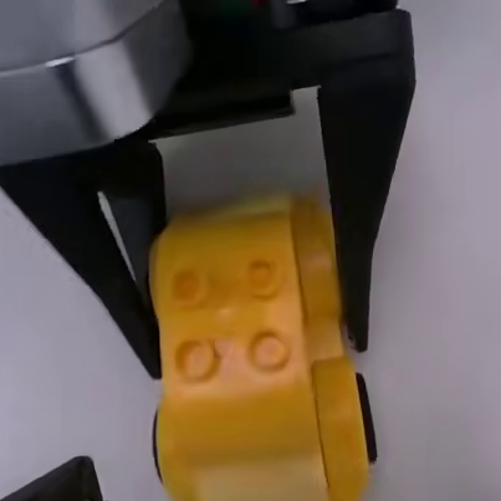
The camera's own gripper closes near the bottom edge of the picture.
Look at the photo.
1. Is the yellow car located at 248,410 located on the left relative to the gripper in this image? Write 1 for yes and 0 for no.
1
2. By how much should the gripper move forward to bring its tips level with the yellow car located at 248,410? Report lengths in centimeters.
Around 1.8 cm to go.
